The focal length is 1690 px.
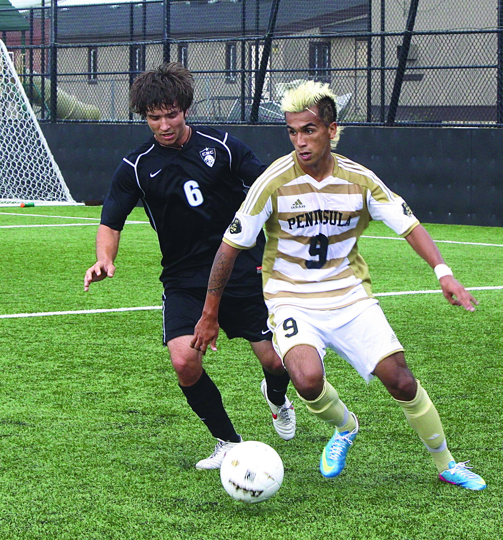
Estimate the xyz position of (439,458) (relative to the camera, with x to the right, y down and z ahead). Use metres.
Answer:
(0.76, 0.77, 6.86)

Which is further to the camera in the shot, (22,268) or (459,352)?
(22,268)

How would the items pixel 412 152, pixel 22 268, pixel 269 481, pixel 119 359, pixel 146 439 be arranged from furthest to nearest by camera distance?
pixel 412 152 > pixel 22 268 > pixel 119 359 > pixel 146 439 > pixel 269 481

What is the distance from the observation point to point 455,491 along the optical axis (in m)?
6.66

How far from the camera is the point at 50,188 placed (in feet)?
105

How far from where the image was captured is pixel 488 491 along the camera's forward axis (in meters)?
6.64

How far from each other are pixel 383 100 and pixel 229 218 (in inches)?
753

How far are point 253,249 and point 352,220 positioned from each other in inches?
51.6

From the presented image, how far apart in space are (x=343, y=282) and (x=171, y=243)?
1.17 meters

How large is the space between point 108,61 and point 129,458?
2554 centimetres

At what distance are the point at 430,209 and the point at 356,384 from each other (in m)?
16.4

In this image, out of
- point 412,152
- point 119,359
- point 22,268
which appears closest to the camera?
point 119,359

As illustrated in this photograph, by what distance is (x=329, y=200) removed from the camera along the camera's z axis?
23.2ft

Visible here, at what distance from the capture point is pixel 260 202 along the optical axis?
699 cm

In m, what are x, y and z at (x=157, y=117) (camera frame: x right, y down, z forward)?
(-0.43, -0.70, 7.70)

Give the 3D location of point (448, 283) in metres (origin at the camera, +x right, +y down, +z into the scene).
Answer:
(0.75, 0.05, 6.39)

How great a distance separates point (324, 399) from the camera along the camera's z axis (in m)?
6.95

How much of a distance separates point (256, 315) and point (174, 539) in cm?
234

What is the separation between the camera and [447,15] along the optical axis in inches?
1024

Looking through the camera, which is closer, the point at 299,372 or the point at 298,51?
the point at 299,372

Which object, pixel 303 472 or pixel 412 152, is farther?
pixel 412 152

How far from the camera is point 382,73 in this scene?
27.0 meters

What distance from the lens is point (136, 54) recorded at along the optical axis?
1243 inches
